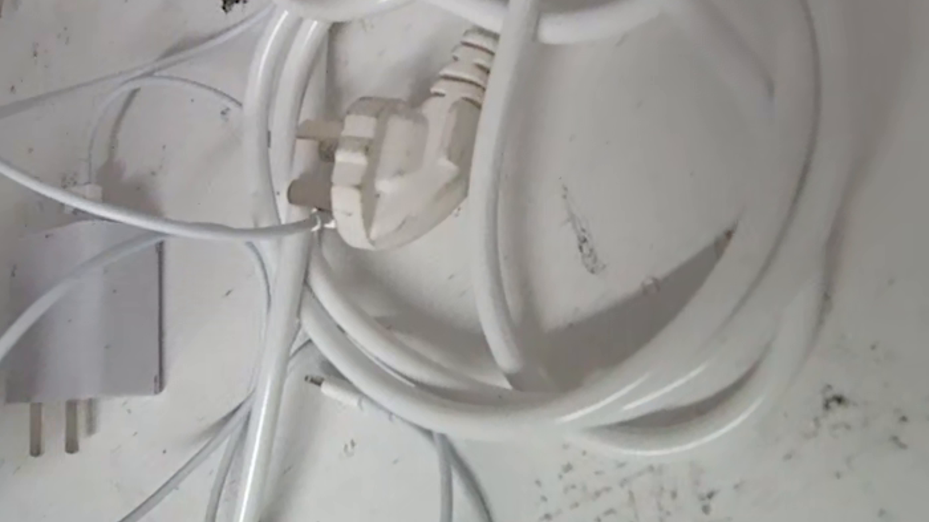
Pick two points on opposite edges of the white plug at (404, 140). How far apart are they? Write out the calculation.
Actual size: about 3.0 cm
Edges: (380, 98), (447, 216)
Apparent size = sqrt((447 - 380)^2 + (216 - 98)^2) = 136 px
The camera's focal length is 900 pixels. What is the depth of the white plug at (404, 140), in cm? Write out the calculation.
Distance = focal length * actual size / apparent size = 900 * 3.0 / 136 = 19.9 cm
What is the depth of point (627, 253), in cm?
19.8
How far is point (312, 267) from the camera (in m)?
0.229
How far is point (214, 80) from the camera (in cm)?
28.4
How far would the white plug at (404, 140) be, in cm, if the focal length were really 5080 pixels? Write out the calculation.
Distance = focal length * actual size / apparent size = 5080 * 3.0 / 136 = 112.1 cm
